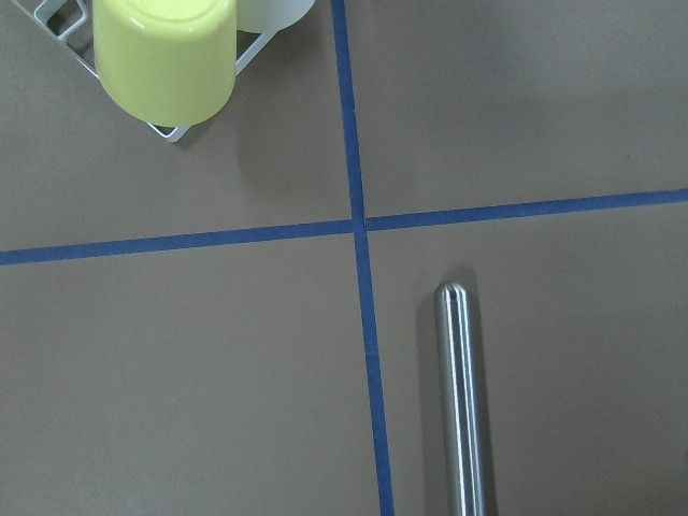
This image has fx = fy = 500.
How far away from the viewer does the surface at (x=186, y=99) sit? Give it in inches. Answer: ~10.2 inches.
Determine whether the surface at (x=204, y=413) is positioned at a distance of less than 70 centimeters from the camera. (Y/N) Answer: Y.
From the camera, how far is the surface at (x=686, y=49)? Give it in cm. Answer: ~37.5 centimeters.
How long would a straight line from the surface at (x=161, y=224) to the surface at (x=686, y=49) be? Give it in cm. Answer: ~41.3 centimeters.
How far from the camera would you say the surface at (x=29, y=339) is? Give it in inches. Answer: ~14.0 inches.
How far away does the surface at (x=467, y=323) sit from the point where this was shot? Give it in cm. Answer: ~35.0 centimeters.
